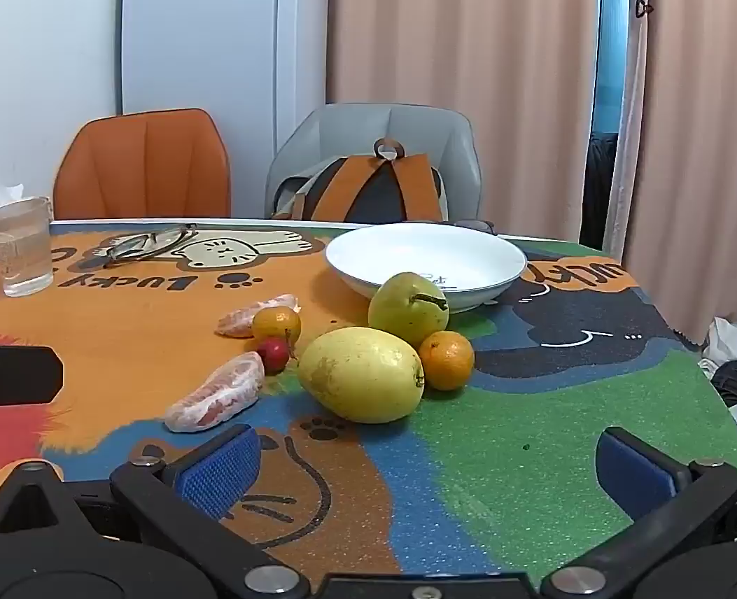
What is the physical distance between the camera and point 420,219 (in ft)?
3.10

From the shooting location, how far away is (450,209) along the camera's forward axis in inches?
40.05

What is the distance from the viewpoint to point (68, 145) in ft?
3.80

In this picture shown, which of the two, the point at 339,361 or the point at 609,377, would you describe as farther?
the point at 609,377

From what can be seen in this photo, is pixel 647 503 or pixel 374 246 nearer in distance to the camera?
pixel 647 503

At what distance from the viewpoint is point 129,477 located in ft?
0.28

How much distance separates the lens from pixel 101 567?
2.17 inches

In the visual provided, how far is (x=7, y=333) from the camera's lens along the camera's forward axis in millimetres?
441

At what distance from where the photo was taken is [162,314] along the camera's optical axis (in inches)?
19.02

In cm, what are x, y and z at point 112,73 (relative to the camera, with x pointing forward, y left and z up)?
(129.2, 76.3, 65.2)

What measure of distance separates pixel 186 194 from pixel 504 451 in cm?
116.5

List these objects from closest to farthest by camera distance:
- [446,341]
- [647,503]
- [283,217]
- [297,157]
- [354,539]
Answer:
[647,503] → [354,539] → [446,341] → [283,217] → [297,157]

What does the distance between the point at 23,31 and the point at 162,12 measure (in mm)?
429

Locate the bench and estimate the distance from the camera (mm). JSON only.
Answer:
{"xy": [551, 450], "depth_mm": 304}

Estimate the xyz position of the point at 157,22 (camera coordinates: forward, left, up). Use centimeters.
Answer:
(122.0, 60.6, 76.2)

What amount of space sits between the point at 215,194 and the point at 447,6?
991 millimetres

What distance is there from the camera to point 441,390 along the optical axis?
37.0 centimetres

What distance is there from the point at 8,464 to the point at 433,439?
289 mm
